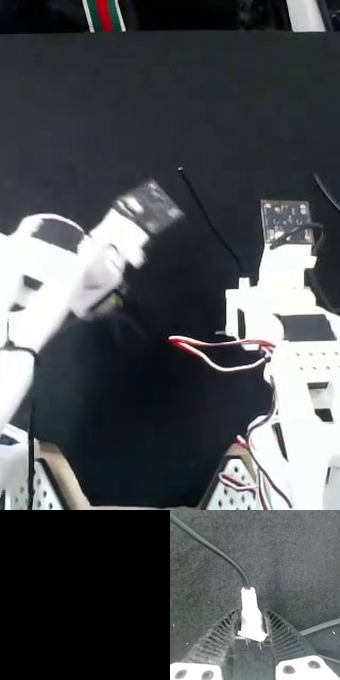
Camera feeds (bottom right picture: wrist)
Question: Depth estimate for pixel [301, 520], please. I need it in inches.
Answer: Roughly 5 inches.

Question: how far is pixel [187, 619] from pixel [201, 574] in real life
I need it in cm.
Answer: Roughly 4 centimeters.

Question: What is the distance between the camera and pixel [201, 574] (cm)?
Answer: Roughly 15 centimeters.

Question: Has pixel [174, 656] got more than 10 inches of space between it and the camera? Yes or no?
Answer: No.

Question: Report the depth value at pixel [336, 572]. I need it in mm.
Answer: Roughly 134 millimeters.

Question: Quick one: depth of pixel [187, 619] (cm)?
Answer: Roughly 15 centimeters.

